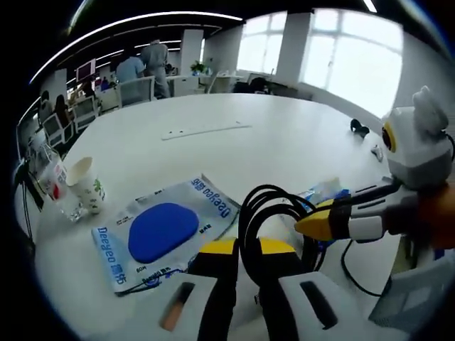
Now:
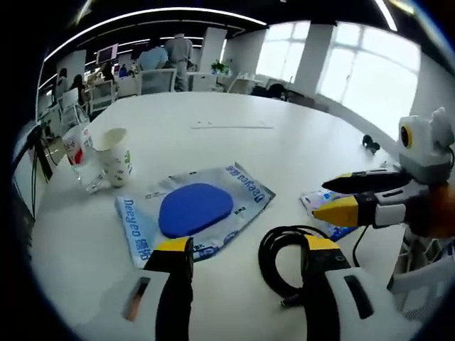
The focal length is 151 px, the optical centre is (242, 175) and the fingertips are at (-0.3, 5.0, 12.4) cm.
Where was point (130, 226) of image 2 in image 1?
[105, 253]
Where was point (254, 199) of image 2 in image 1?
[221, 214]
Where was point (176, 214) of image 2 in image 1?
[144, 238]
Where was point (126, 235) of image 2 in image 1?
[103, 262]
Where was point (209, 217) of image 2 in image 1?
[174, 239]
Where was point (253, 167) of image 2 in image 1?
[227, 174]
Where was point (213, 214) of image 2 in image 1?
[178, 234]
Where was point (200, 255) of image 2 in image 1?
[166, 278]
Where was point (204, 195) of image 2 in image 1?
[169, 215]
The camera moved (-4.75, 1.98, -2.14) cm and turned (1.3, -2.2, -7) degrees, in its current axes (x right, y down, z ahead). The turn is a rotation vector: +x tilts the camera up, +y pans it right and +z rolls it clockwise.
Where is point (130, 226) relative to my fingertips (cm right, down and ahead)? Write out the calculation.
Match in image 1: (105, 253)
Lens distortion: too large to triangulate
Depth ≈ 14.1 cm
Right of the camera ≈ -13.9 cm
Down from the camera ≈ 6.3 cm
Offset = (right, down, depth) - fingertips = (-13.9, 6.3, 14.1) - (-0.3, 5.0, 12.4) = (-13.6, 1.3, 1.7) cm
If I closed now, would that point be between the fingertips? no
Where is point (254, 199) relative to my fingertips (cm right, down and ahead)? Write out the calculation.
Match in image 1: (221, 214)
Lens distortion: small
Corrected for the turn = (221, 214) rotated by (-1.3, 2.2, 7) degrees = (222, 215)
Shift in x = 222 - 254 = -32 px
Pixels from centre = 222 - 242 = -20 px
Depth = (focal length × move right - pixels from centre × move ahead) / shift = (151 × (-4.75) - (-20) × (-2.14)) / (-32) = (-717.25 - 42.8) / (-32) = -760.05 / (-32) = 23.8 cm
Right of the camera = (x - centre x) × depth / focal length = (254 - 242) × 23.8 / 151 = 1.9 cm
Down from the camera = (y - centre y) × depth / focal length = (199 - 175) × 23.8 / 151 = 3.8 cm
Offset = (right, down, depth) - fingertips = (1.9, 3.8, 23.8) - (-0.3, 5.0, 12.4) = (2.2, -1.2, 11.4) cm
If I closed now, would that point be between the fingertips? no
